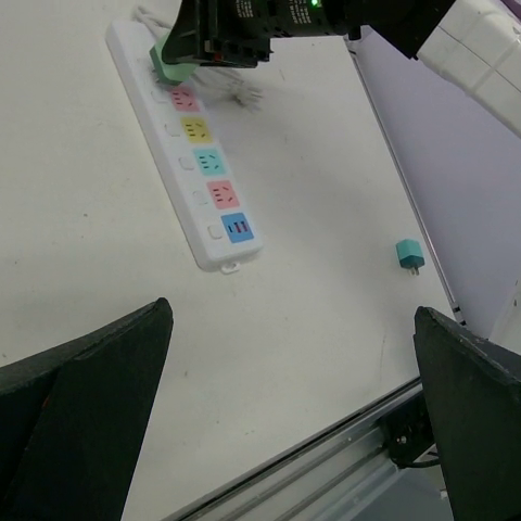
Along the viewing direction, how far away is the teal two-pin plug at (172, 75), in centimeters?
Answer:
45.6 cm
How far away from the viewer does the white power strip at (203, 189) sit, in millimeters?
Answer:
467 mm
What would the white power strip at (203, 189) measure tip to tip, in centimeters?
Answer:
30.9 cm
